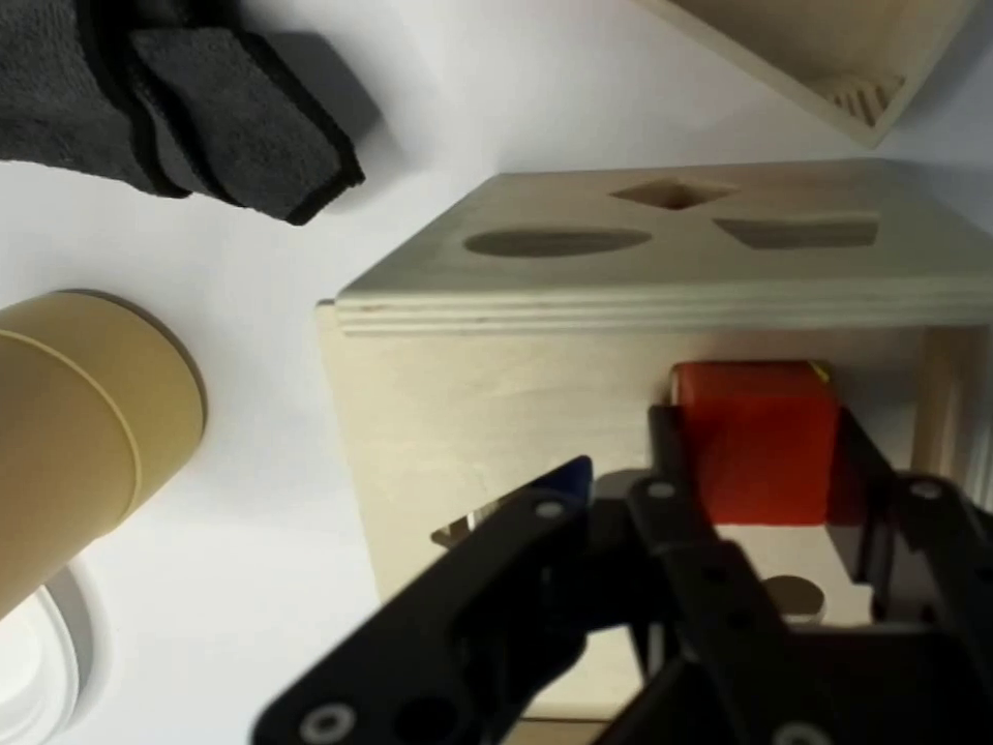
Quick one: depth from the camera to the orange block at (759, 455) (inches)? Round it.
6

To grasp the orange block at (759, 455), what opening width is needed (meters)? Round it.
0.03

